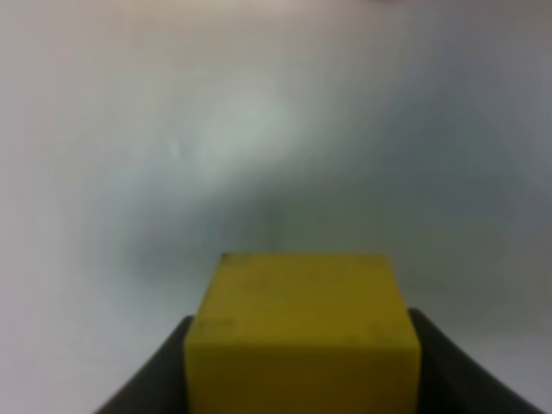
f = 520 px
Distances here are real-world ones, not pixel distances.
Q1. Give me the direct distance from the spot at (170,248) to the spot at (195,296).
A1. roughly 1.7cm

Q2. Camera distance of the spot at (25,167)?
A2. roughly 15.7cm

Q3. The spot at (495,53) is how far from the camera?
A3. roughly 13.5cm

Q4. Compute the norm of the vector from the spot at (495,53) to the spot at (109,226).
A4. roughly 11.8cm

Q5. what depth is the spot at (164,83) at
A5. roughly 14.7cm

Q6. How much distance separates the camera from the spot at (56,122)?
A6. roughly 15.3cm

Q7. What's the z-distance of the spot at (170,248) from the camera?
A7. roughly 15.9cm

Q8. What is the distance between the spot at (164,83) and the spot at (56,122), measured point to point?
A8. roughly 3.4cm

